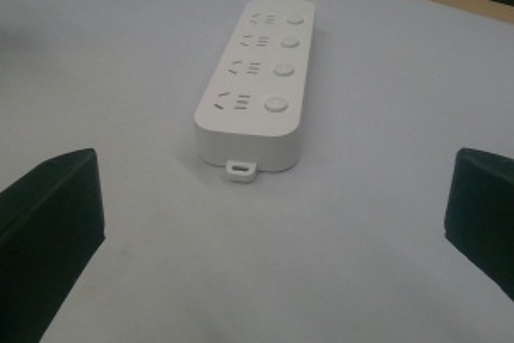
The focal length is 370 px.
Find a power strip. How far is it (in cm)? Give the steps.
Pixel: (255, 87)
Edge pixels: (209, 83), (304, 94)
Size in pixels = sqrt((304 - 209)^2 + (94 - 83)^2) = 96 px
Actual size ≈ 6.6 cm
Depth = focal length * actual size / size in pixels = 370 * 6.6 / 96 = 25.4 cm
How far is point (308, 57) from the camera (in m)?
0.284
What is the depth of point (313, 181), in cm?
23.3
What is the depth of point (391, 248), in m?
0.196
